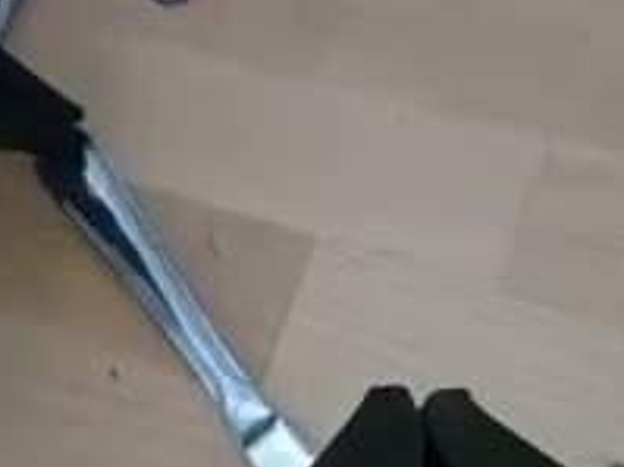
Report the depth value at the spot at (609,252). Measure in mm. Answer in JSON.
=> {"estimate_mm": 263}
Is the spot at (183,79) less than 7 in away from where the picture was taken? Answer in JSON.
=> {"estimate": false}
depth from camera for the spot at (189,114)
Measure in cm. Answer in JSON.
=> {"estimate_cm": 30.3}
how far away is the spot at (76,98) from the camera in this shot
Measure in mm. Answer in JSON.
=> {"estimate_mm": 313}
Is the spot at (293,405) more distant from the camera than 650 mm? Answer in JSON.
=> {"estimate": false}
